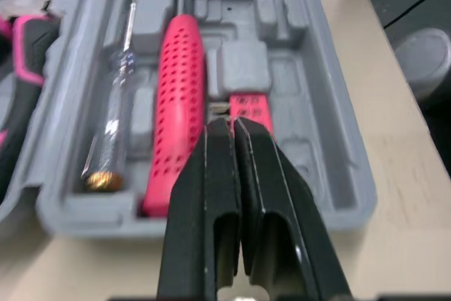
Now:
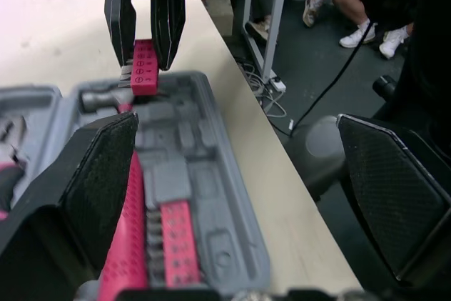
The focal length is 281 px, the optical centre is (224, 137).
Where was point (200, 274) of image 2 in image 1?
hidden
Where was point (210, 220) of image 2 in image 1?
[289, 124]
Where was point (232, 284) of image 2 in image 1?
hidden
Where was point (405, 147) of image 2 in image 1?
on the gripper
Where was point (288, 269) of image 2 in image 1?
[381, 202]
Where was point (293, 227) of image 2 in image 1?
[393, 152]
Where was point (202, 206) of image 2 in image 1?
[278, 106]
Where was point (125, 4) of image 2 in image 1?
out of view
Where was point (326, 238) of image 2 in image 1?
[437, 173]
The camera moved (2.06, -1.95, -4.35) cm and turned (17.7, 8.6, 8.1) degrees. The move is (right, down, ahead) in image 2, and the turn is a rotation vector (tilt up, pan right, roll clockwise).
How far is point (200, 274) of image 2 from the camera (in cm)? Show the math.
Match in image 1: hidden, so can't triangulate
Estimated depth ≈ 14.8 cm
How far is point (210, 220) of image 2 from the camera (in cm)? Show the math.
Match in image 1: (289, 124)
Lens distortion: small
Without the rotation = (289, 124) rotated by (-17.7, -8.6, -8.1) degrees = (251, 205)
Parallax in x = 251 − 210 = 41 px
Pixels from centre = 251 − 224 = 27 px
Depth = (focal length × move right − pixels from centre × move ahead) / parallax = (281 × 2.06 − 27 × (-4.35)) / 41 = (578.86 − (-117.45)) / 41 = 696.31 / 41 = 17.0 cm
